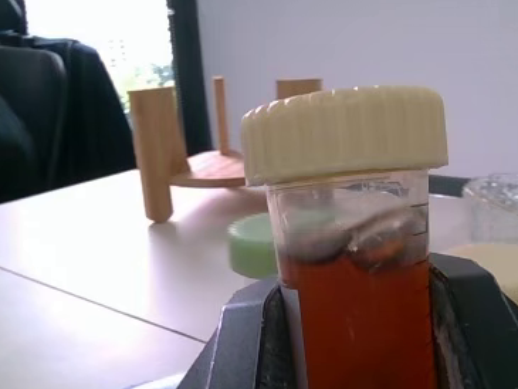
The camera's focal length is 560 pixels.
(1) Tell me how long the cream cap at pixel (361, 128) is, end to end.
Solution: 0.029 meters
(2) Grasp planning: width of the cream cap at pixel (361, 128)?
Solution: 0.011 meters
